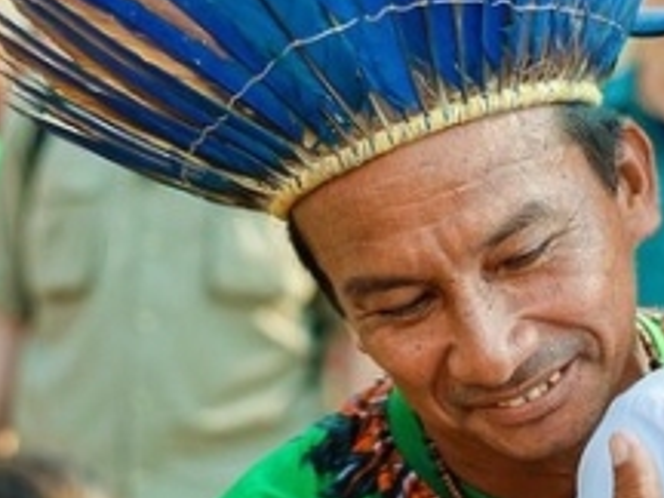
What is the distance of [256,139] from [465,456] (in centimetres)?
45

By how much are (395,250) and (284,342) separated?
2.65 m

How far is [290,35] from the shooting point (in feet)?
8.36

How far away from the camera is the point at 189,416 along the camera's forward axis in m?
5.26

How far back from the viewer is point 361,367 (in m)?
5.11

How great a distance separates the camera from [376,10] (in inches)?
101

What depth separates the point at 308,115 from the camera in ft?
8.53

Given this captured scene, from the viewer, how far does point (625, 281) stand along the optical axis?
8.90ft

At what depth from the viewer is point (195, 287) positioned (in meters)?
5.25

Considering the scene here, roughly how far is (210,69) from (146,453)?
2.81m

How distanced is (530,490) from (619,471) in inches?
27.1

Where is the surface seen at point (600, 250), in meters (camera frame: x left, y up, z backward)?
(-0.32, 0.00, -2.69)

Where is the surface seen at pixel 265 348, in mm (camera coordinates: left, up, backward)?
(149, -226, -5238)

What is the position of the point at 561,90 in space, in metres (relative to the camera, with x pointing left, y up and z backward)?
(-0.28, 0.19, -2.75)

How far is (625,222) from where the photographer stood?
280 centimetres

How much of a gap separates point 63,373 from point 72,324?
0.38 feet

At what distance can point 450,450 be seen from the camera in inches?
107

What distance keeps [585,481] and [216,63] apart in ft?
2.32
